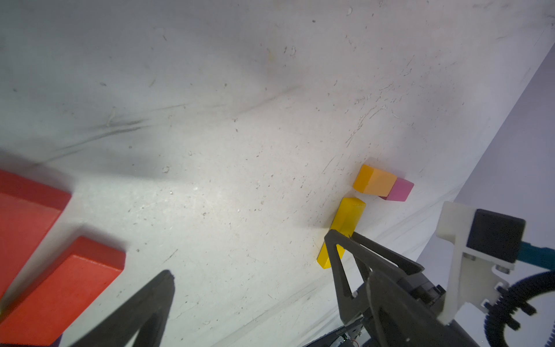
The Euclidean distance from the gripper fingertips to the orange block at pixel [60, 294] is 11.9 cm.
Moving straight along its axis, the tool tip reaches the level of the yellow block at pixel [374, 182] after 13.3 cm.
To line up with the yellow block at pixel [374, 182], the gripper must shift right.
The approach-axis offset between the TCP and the pink block at pixel [401, 188] is 16.7 cm.
For the fingers to line up with the pink block at pixel [401, 188], the hand should shift 17.8 cm to the right.
